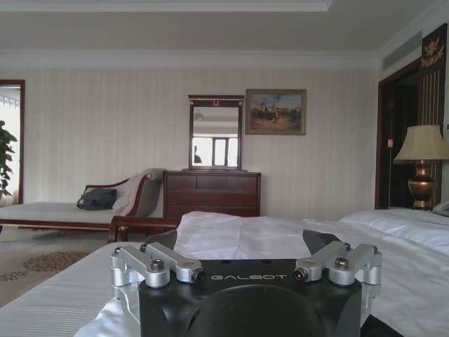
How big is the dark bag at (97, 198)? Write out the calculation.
Physical size ≈ 44.8 cm
Edge pixels: (78, 200), (115, 198)
Size in pixels = sqrt((115 - 78)^2 + (200 - 198)^2) = 37 px
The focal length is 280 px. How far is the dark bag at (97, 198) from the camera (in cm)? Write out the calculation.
Depth = focal length * physical size / size in pixels = 280 * 44.8 / 37 = 339.0 cm
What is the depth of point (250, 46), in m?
3.531
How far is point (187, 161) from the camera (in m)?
3.751
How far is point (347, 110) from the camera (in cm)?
367.1
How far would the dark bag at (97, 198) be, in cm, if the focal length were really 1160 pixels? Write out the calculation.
Depth = focal length * physical size / size in pixels = 1160 * 44.8 / 37 = 1404.5 cm
